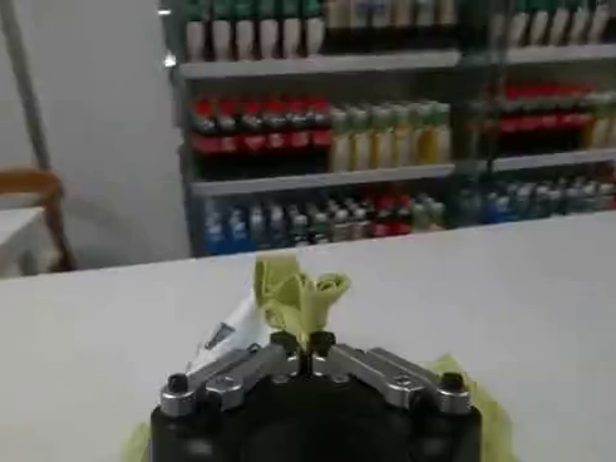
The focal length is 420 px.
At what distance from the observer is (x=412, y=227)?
152.5 centimetres

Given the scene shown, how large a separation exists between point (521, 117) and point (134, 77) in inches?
58.50

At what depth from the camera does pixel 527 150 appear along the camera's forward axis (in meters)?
1.570

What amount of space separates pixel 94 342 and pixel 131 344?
0.044 metres

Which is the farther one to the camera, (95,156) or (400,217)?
(95,156)

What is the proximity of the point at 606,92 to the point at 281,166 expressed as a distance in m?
1.262

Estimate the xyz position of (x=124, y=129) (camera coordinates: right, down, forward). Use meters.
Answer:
(-0.785, -0.432, 1.718)

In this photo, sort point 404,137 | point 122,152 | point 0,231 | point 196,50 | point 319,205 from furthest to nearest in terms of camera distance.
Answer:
1. point 122,152
2. point 319,205
3. point 404,137
4. point 196,50
5. point 0,231

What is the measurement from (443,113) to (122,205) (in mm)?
1387

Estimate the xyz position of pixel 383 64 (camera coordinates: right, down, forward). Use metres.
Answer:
(0.232, -0.518, 1.314)

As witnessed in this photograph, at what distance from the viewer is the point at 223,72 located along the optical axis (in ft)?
4.028

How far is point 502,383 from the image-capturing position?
1.233ft

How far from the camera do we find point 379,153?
1422mm

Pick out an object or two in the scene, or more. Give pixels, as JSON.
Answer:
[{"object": "green T-shirt", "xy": [301, 293]}]

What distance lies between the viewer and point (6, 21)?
59.12 inches

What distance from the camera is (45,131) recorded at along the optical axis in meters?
1.662

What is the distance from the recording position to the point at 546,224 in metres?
0.740

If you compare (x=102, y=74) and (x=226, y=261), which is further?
(x=102, y=74)
